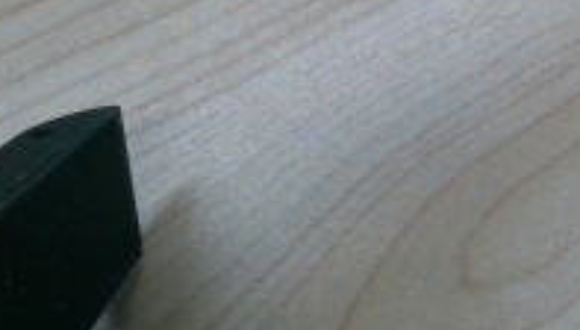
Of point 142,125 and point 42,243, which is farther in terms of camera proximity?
point 142,125

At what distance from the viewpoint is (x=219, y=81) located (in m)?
0.111

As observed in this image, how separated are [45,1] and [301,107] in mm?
52

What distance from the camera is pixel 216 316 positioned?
9.7cm

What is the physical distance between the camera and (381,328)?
9.3 cm

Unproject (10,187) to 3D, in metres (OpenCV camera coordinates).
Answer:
(-0.027, 0.002, 0.069)

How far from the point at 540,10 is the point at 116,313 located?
85 mm

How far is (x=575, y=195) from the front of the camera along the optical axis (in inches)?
3.72

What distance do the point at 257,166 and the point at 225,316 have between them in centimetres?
2.3

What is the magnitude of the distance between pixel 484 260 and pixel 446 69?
33 mm

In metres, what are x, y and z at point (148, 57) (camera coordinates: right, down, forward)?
(-0.024, -0.019, 0.114)

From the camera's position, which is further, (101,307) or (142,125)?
(142,125)

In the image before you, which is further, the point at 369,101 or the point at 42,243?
the point at 369,101

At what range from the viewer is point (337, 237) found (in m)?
0.098

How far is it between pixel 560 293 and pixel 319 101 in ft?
0.159

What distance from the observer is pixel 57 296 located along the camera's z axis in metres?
0.074

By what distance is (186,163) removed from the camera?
4.19 inches

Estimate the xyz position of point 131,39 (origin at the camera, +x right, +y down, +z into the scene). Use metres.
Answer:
(-0.027, -0.022, 0.116)

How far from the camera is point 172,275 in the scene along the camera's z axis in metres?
0.100

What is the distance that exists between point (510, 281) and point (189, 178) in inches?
2.05

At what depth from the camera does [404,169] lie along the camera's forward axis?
3.95 inches
